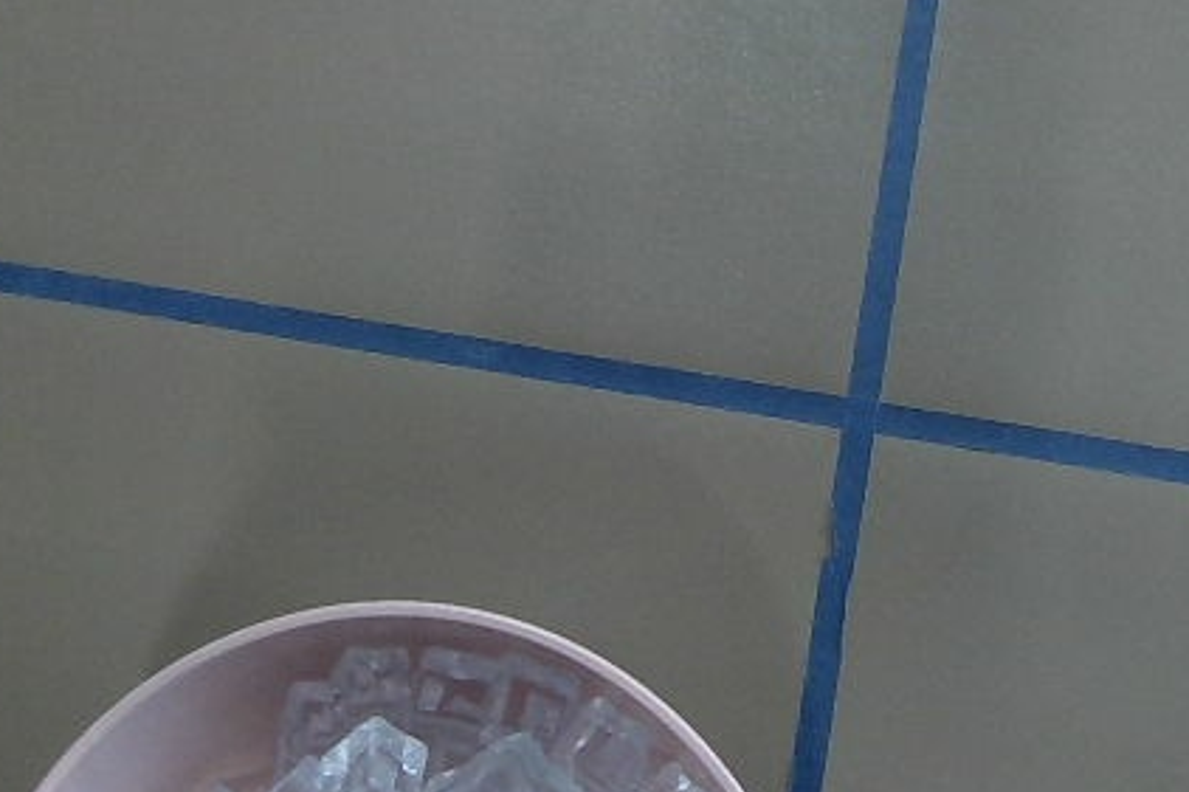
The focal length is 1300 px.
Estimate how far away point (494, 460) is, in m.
0.410
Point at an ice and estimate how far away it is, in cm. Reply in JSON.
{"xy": [607, 745], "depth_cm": 34.0}
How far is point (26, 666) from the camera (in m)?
0.406
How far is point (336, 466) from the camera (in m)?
0.411
